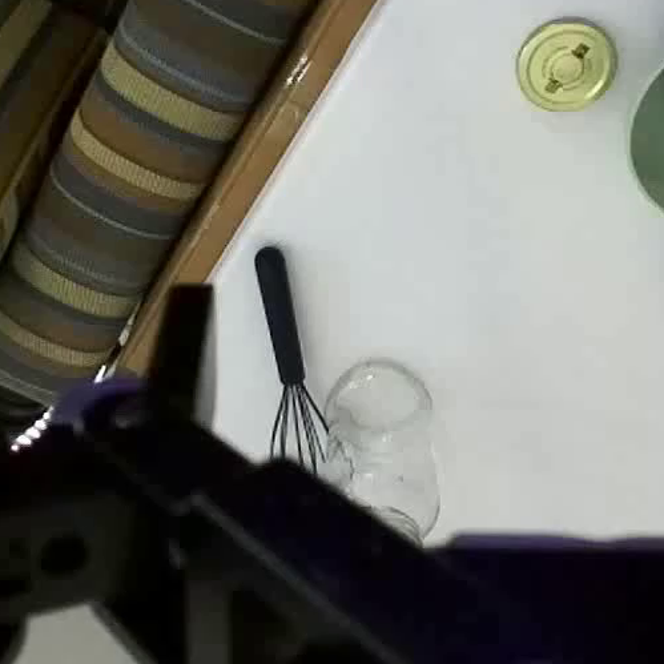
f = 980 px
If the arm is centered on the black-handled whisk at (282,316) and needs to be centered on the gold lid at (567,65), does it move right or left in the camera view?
Right.
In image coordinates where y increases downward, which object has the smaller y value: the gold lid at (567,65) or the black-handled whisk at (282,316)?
The gold lid.
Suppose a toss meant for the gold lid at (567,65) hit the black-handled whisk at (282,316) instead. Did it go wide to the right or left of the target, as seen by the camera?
Left.
